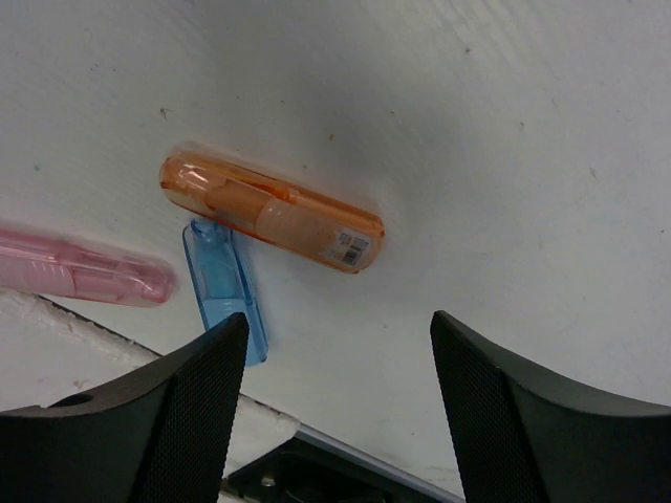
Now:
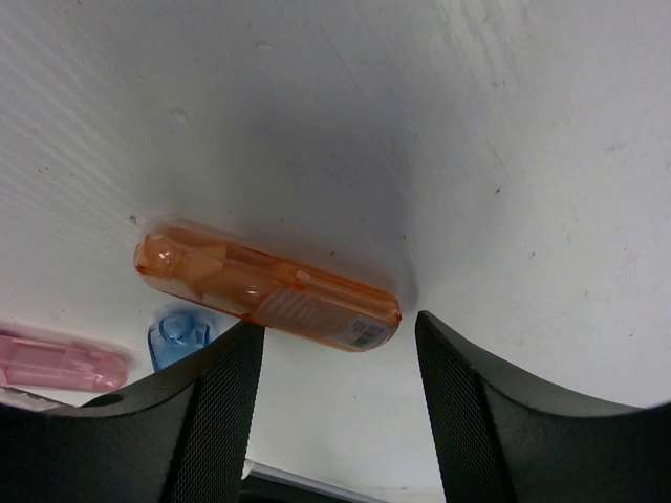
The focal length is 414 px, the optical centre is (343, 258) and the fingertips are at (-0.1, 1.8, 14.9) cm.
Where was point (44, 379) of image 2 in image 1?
[103, 286]
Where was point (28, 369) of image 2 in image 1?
[91, 274]
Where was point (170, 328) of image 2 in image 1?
[200, 224]
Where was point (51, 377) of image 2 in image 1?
[109, 283]
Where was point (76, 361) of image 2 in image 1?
[126, 271]
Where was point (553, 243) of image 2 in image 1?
[539, 111]
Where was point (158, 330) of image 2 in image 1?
[190, 227]
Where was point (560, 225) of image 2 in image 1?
[539, 86]
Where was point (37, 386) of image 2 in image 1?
[97, 295]
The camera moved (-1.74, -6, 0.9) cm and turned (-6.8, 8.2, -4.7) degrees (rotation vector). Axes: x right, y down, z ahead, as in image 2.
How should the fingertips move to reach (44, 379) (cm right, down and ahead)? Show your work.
Same point in image 1: (103, 286)
Lens distortion: small
With the camera's turn undone = (103, 286) rotated by (6.8, -8.2, 4.7) degrees = (16, 213)
Shift in y = 213 − 379 = -166 px
Pixels from centre = 213 − 258 = -45 px
Depth = (focal length × move down − pixels from centre × move ahead) / shift = (414 × (-6) − (-45) × 0.9) / (-166) = (-2484 − (-40.5)) / (-166) = -2443.5 / (-166) = 14.7 cm
Right of the camera ≈ -10.8 cm
Down from the camera ≈ 4.4 cm
From the fingertips = (right, down, depth) − fingertips = (-10.8, 4.4, 14.7) − (-0.1, 1.8, 14.9) = (-10.7, 2.6, -0.2) cm
Is that point where the fingertips would close? no
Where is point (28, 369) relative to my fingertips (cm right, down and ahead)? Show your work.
Same point in image 1: (91, 274)
Lens distortion: small
With the camera's turn undone = (91, 274) rotated by (6.8, -8.2, 4.7) degrees = (1, 198)
Shift in y = 198 − 369 = -171 px
Pixels from centre = 198 − 258 = -60 px
Depth = (focal length × move down − pixels from centre × move ahead) / shift = (414 × (-6) − (-60) × 0.9) / (-171) = (-2484 − (-54)) / (-171) = -2430 / (-171) = 14.2 cm
Right of the camera ≈ -11.0 cm
Down from the camera ≈ 3.9 cm
From the fingertips = (right, down, depth) − fingertips = (-11.0, 3.9, 14.2) − (-0.1, 1.8, 14.9) = (-10.9, 2.1, -0.7) cm
Is that point where the fingertips would close? no
